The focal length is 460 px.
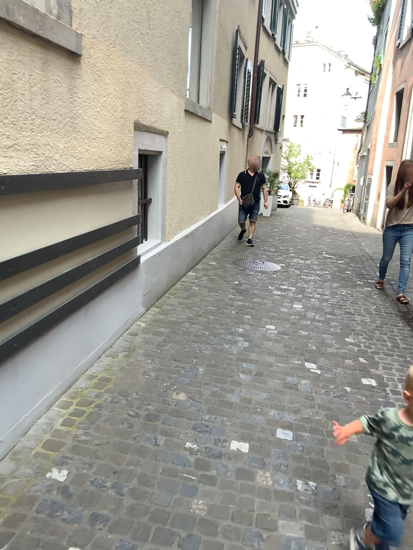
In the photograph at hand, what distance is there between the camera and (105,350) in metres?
3.30

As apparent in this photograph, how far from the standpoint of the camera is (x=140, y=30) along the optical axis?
11.5ft

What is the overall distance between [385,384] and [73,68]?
2876 mm

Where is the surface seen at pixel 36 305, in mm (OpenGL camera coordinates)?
(-838, -179, -2273)

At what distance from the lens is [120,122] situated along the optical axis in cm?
325

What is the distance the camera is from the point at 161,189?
4656 mm

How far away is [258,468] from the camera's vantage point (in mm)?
2238

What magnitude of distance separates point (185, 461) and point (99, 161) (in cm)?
189

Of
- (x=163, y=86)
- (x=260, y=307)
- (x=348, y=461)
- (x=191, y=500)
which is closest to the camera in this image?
(x=191, y=500)

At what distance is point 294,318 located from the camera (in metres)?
4.49

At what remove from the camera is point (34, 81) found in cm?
213

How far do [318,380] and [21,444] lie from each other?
6.43 ft

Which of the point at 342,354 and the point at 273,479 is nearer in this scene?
the point at 273,479

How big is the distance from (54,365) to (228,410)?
1033 millimetres

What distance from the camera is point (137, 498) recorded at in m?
1.94

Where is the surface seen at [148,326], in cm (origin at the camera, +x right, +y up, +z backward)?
(-49, -49, -390)

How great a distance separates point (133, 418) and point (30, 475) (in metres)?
0.64

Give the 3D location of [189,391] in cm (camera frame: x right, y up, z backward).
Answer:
(-10, -77, -290)

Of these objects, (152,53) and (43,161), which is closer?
(43,161)

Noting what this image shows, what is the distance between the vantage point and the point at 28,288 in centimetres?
215

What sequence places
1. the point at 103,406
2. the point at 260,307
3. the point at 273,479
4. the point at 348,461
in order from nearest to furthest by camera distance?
the point at 273,479, the point at 348,461, the point at 103,406, the point at 260,307

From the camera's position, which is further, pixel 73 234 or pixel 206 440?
pixel 73 234

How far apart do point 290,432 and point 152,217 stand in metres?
2.61
